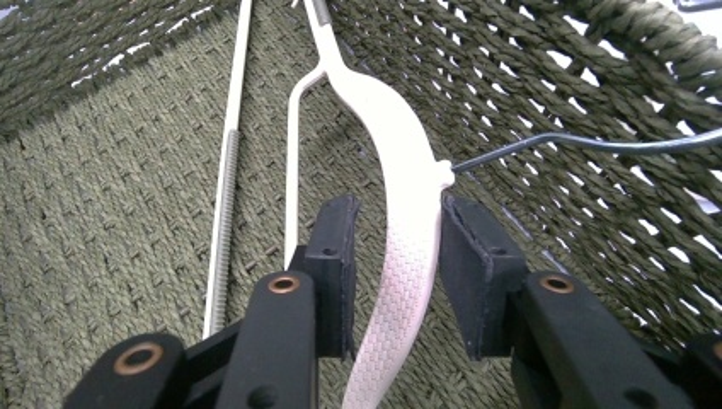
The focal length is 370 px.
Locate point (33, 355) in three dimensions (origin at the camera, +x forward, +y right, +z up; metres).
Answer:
(0.187, -0.167, -0.077)

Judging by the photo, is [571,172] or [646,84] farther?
[571,172]

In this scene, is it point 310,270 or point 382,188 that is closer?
point 310,270

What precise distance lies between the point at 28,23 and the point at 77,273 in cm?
14.6

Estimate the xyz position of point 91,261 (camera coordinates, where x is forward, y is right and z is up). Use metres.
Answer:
(0.203, -0.150, -0.032)

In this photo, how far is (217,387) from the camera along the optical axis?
0.061 meters

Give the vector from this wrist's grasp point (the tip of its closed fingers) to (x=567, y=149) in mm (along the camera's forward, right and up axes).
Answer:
(12, 61, 26)

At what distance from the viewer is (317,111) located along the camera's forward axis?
8.79 inches

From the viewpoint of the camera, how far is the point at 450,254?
0.093 meters

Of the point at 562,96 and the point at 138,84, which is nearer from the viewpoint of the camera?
the point at 562,96

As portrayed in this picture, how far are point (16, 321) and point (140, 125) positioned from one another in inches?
4.99

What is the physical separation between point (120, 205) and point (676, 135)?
252 millimetres

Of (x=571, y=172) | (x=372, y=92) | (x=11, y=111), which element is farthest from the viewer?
(x=11, y=111)

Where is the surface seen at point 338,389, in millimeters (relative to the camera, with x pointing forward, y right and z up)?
(165, -11, -83)

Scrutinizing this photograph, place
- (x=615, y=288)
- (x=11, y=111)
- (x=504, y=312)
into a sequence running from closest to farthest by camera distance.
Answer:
(x=504, y=312), (x=615, y=288), (x=11, y=111)

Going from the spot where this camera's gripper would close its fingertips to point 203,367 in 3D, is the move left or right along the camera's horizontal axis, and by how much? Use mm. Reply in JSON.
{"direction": "left", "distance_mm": 37}

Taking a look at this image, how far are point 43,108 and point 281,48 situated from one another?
0.165m

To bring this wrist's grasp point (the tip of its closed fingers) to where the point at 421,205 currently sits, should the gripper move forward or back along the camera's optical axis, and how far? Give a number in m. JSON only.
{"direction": "back", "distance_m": 0.022}

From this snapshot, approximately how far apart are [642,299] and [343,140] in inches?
6.20

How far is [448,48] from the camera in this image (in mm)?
147

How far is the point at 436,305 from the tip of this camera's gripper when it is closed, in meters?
0.078

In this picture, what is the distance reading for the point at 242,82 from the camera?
0.776 feet

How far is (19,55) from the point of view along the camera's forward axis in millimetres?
219

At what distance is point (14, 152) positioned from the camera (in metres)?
0.239

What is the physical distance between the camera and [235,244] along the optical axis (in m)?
0.198

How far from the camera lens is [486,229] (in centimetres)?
8.5

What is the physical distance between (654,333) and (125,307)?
24.5 cm
